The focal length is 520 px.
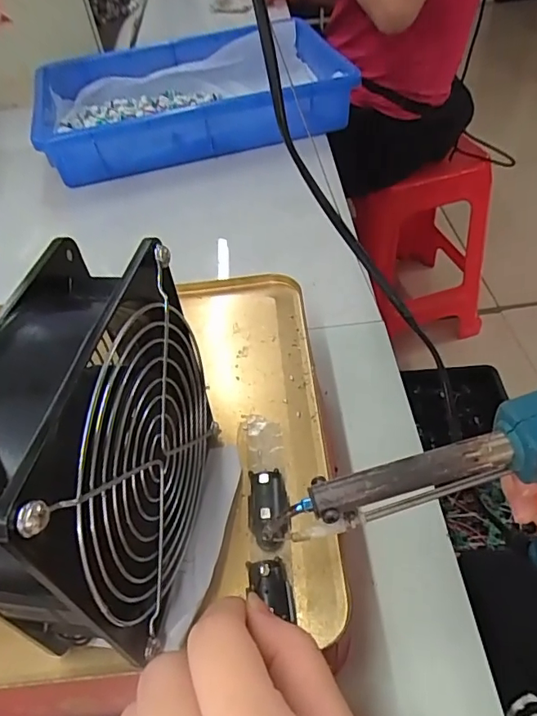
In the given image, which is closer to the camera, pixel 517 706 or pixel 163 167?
pixel 517 706

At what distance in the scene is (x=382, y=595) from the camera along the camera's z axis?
268 mm

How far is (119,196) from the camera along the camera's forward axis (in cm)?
55.5

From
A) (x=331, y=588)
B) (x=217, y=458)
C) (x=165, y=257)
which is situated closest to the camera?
(x=165, y=257)

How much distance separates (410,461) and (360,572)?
10.9cm

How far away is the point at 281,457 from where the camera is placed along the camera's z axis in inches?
10.21

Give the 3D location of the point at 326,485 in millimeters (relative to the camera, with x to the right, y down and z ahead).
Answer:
(23, 50, 199)

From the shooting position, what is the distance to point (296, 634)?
0.176m

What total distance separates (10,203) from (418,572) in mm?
570

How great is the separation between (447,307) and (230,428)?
1175 mm

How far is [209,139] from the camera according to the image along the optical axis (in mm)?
595

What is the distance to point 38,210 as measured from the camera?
0.574m

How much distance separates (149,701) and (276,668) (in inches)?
1.67

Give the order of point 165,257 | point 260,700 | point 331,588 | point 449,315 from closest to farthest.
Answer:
1. point 260,700
2. point 165,257
3. point 331,588
4. point 449,315

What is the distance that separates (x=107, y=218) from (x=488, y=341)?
1.193 metres

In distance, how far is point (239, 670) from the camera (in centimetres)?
13.9

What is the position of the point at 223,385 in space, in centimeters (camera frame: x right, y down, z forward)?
(-2.6, 1.6, 29.6)

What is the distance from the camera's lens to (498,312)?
145.2 centimetres

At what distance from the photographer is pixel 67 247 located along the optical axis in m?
0.199

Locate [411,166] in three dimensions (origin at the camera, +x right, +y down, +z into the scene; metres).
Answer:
(0.298, -0.396, 1.088)

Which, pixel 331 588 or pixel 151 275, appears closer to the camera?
pixel 151 275

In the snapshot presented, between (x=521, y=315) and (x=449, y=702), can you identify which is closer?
(x=449, y=702)

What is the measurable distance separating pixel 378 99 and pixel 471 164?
0.295m
